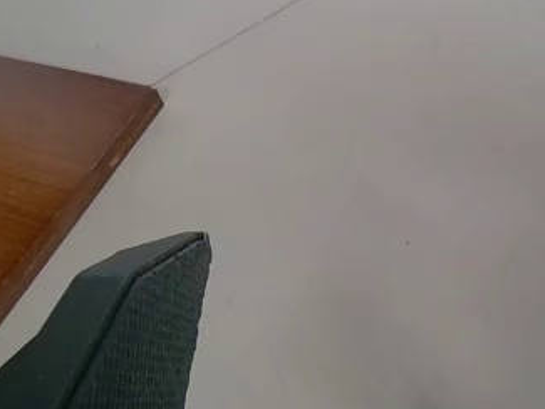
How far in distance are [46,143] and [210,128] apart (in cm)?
5.6

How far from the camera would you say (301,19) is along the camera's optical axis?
0.840ft

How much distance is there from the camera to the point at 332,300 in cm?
17.7

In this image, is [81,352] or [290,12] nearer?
[81,352]

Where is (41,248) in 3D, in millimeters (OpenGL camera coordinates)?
(-69, -13, -210)

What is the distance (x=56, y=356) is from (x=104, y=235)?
150mm

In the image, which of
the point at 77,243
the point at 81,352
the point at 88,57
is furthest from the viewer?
the point at 88,57

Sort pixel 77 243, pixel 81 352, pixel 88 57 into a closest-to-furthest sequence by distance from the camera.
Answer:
pixel 81 352
pixel 77 243
pixel 88 57

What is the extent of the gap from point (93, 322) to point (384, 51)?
7.33 inches

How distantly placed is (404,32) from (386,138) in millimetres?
53

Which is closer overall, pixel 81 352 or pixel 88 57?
pixel 81 352

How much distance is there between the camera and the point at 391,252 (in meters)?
0.182

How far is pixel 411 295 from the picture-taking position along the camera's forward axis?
0.172 m

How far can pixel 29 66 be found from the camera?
267 mm

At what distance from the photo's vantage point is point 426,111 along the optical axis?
211 mm

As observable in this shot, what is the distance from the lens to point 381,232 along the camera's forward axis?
7.35 inches

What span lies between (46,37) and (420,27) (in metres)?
0.152

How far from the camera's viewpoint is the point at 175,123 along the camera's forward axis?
0.237 meters

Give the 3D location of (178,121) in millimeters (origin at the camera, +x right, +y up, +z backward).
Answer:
(-32, 29, -237)

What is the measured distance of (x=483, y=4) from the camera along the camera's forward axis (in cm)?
23.9

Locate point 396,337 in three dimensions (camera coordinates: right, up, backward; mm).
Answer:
(32, -34, -165)

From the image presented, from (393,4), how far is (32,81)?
13.8 centimetres

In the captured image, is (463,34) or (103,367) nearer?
(103,367)
